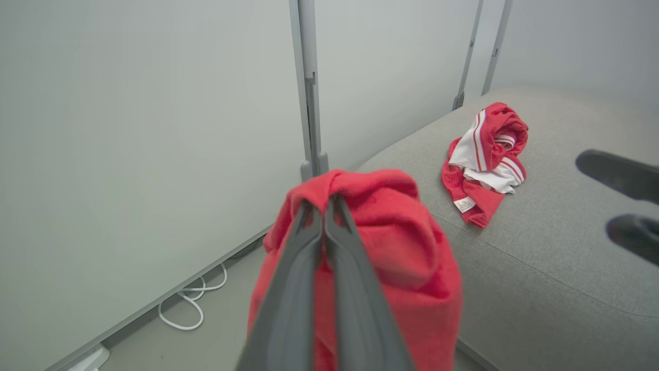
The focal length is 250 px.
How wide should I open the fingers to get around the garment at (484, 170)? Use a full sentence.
Edge to edge, the garment at (484, 170) spans 5.0 inches.
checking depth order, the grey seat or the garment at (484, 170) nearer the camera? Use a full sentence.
Checking the grey seat against the garment at (484, 170), the one with less depth is the grey seat.
